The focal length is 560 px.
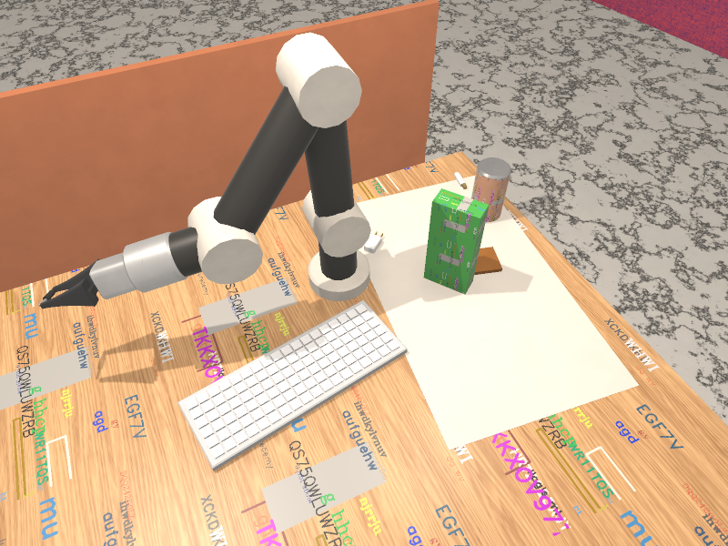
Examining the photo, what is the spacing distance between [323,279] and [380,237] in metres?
0.166

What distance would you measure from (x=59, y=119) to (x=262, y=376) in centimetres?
62.9

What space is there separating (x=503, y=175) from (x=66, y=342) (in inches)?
33.47

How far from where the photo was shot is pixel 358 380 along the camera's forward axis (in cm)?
91.2

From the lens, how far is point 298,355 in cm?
93.6

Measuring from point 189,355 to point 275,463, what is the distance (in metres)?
0.252

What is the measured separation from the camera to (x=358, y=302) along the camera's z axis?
3.317 feet

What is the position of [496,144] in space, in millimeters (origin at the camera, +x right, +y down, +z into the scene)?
(610, -593, 2581)

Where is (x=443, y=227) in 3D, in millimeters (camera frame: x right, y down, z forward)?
(135, -76, 950)

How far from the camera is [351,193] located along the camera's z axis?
0.893m

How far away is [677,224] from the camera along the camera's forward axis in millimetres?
2224

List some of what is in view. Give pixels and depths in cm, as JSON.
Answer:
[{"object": "can", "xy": [491, 185], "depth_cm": 108.8}, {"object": "plug", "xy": [373, 243], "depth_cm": 110.4}, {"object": "box", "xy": [454, 239], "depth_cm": 95.6}, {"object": "tile", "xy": [488, 261], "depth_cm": 108.2}]

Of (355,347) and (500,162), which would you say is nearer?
(355,347)

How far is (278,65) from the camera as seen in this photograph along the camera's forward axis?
29.70 inches

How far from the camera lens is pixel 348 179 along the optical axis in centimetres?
86.5

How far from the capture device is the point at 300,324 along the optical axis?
3.273 feet

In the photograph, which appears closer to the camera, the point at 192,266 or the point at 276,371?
the point at 192,266

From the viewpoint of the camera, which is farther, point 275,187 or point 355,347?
point 355,347
